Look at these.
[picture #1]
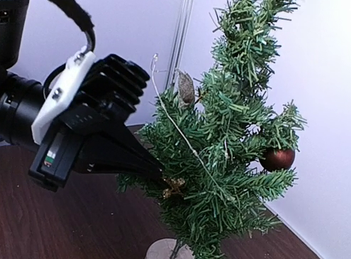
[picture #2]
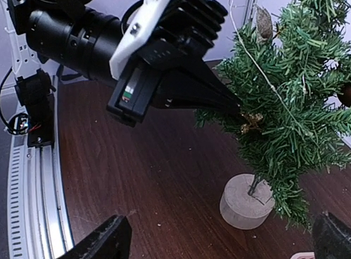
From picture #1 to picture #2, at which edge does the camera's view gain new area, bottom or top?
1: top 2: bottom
2
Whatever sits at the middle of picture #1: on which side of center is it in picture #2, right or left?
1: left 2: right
2
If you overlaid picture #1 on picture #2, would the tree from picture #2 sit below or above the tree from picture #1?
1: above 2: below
1
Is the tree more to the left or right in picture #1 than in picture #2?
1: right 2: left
2
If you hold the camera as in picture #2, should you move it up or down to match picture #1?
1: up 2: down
1
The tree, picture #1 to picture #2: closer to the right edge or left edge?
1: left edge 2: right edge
2
